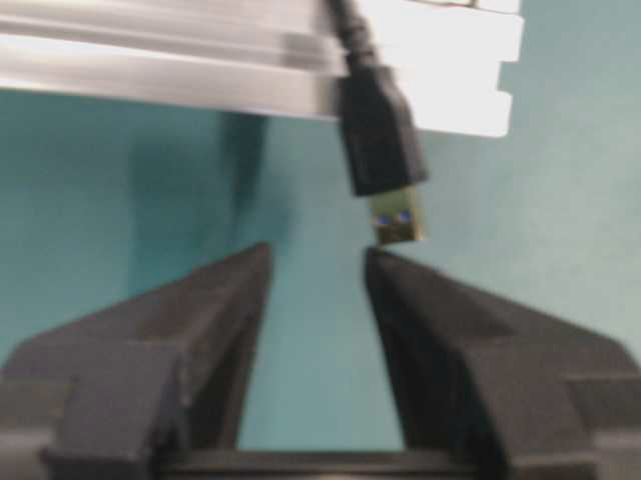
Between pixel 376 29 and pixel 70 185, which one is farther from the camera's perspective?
pixel 70 185

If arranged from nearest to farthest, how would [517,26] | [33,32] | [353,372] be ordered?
[33,32], [517,26], [353,372]

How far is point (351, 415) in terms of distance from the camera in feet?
0.61

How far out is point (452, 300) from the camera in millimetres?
91

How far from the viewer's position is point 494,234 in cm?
18.3

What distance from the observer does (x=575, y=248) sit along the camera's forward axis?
189 mm

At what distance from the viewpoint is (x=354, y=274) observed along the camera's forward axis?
0.18 metres

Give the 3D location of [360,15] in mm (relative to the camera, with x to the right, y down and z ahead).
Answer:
(10, -44, 127)

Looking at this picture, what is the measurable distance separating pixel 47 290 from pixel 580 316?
0.503 feet

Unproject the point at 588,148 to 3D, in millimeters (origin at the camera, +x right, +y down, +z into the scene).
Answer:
(81, -25, 183)

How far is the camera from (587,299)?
7.61 inches

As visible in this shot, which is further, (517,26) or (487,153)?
(487,153)

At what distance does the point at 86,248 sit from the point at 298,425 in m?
0.08

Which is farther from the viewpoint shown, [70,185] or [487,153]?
[487,153]

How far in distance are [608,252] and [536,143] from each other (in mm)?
43

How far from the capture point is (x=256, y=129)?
161 mm

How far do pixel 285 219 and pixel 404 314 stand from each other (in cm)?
7.2

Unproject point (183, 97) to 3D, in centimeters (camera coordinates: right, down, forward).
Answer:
(-2.5, -2.7, 12.5)

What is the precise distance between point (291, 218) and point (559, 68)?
3.37 inches

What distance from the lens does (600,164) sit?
0.607 feet

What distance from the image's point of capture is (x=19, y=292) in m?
0.16

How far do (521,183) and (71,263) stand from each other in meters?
0.12

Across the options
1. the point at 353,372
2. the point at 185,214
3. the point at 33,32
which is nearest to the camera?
the point at 33,32
